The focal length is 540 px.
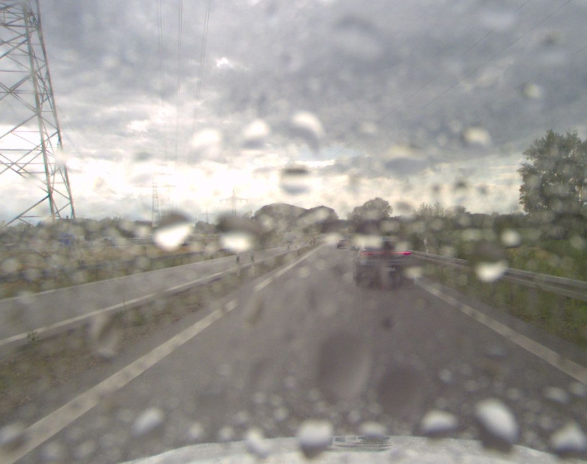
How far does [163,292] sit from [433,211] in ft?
88.6

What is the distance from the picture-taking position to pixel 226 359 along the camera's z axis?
6.96 m

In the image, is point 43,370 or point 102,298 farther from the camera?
point 102,298

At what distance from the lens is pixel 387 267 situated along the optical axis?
49.5 ft

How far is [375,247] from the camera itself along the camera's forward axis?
15.2 metres

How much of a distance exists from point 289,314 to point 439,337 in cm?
365

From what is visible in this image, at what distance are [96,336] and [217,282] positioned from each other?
35.5 ft

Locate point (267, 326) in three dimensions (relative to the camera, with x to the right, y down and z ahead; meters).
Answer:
(-0.41, 1.60, 9.23)

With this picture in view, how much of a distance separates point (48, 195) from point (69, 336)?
3386 cm

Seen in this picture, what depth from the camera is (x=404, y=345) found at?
733 cm

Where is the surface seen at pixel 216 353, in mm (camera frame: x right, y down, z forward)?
(-987, 1578, 7205)

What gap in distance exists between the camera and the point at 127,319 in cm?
1086

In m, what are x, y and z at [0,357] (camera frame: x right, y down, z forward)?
(-4.08, 1.75, 7.97)

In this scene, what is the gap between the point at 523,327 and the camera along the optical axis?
8405 mm

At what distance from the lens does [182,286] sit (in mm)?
18922

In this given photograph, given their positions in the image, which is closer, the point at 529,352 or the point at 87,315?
the point at 529,352

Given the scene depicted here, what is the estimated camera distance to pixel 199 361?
6678 millimetres

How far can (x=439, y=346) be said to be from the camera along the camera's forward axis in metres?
7.03

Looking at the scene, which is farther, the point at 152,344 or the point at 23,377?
the point at 152,344

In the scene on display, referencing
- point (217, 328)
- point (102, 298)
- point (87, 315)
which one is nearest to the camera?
point (217, 328)

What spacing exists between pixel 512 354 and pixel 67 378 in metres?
5.36

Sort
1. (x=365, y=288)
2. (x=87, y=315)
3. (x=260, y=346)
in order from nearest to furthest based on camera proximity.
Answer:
(x=260, y=346), (x=87, y=315), (x=365, y=288)

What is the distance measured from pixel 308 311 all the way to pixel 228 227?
41.0 feet
